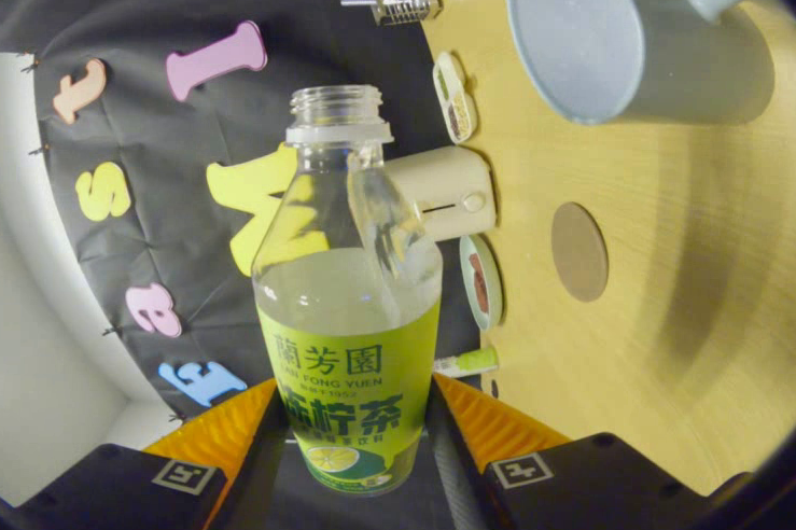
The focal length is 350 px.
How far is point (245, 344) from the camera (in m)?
0.970
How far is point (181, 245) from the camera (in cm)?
87.9
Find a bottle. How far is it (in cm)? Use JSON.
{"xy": [350, 263], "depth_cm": 8.5}
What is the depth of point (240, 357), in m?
0.992
